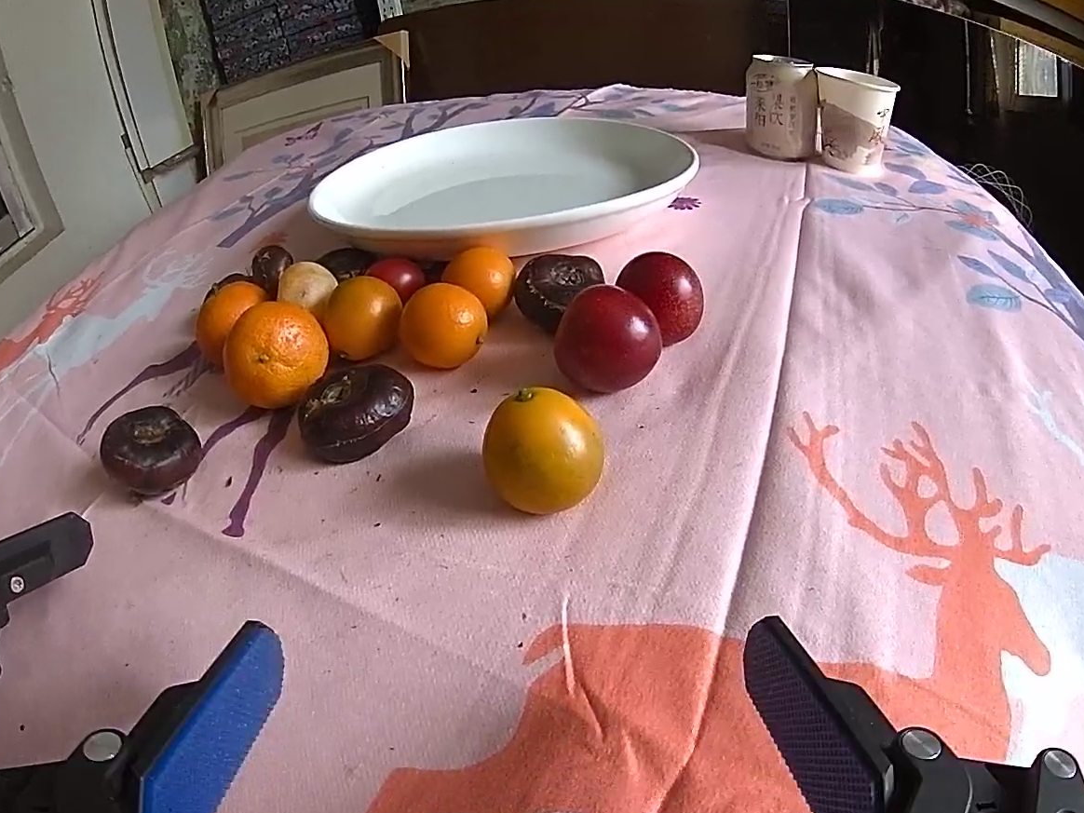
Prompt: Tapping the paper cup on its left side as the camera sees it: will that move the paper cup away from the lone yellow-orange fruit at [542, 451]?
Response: yes

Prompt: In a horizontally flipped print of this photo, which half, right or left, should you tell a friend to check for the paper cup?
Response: left

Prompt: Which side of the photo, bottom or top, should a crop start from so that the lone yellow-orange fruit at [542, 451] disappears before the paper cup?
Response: bottom

